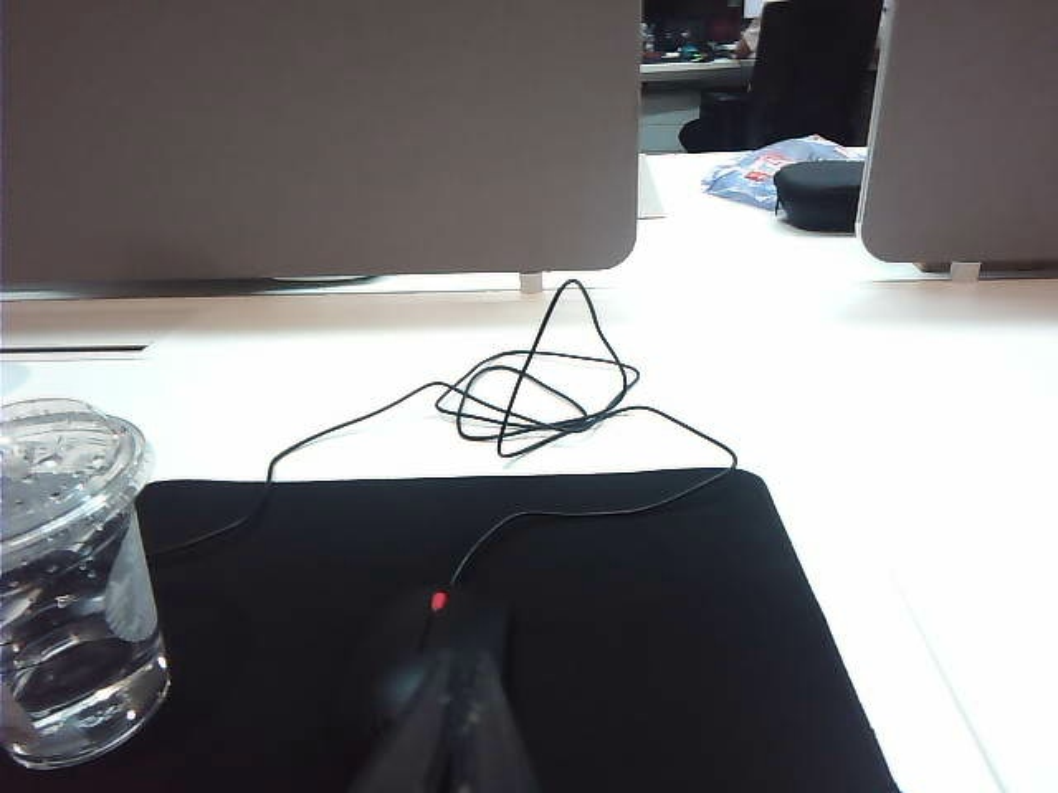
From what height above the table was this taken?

about 24.4 cm

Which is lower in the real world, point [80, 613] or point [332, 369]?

point [332, 369]

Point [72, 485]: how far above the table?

about 11.4 cm

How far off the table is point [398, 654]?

about 3.1 cm

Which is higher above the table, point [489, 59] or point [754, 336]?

point [489, 59]

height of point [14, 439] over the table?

about 11.6 cm

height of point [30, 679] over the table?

about 5.3 cm

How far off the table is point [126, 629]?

about 5.2 cm

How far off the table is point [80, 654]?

about 5.4 cm

